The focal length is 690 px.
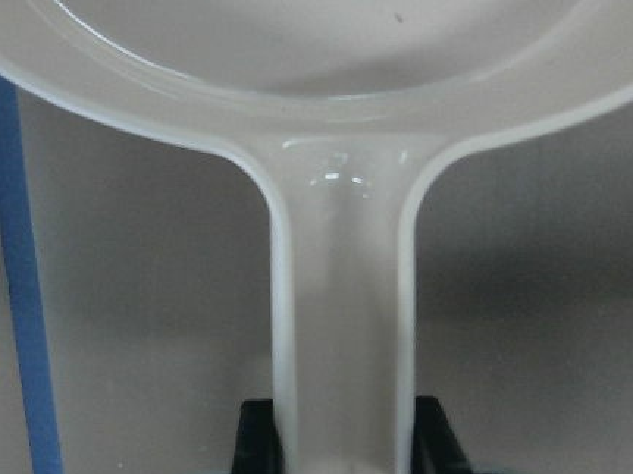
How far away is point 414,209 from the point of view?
146 mm

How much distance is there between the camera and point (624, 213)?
215 millimetres

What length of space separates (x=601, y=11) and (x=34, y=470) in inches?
8.72

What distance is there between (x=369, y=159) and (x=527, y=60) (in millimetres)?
74

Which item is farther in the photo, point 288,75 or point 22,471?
point 22,471

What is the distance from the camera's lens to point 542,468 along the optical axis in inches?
8.96

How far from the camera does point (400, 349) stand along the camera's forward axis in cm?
14.5

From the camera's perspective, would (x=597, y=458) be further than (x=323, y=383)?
Yes

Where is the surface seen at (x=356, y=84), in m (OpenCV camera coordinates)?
(0.011, -0.043, 0.197)

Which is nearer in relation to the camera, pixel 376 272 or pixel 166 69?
pixel 376 272

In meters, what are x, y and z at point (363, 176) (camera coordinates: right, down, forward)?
(0.010, -0.013, 0.147)

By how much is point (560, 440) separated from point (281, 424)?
0.396ft

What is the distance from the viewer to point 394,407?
0.146 meters

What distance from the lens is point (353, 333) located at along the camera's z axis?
149mm

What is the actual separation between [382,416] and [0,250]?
5.22 inches

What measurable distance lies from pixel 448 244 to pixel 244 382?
0.078 metres

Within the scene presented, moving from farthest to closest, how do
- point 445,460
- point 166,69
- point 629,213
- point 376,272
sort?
point 629,213
point 166,69
point 376,272
point 445,460

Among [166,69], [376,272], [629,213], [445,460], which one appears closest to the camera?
[445,460]

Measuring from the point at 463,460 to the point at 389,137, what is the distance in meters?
0.067

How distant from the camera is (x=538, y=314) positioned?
0.718 ft

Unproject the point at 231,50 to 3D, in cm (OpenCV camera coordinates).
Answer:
(-2.4, -5.2, 19.3)

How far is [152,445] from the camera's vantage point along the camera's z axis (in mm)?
222

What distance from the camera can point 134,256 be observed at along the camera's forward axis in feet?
0.693
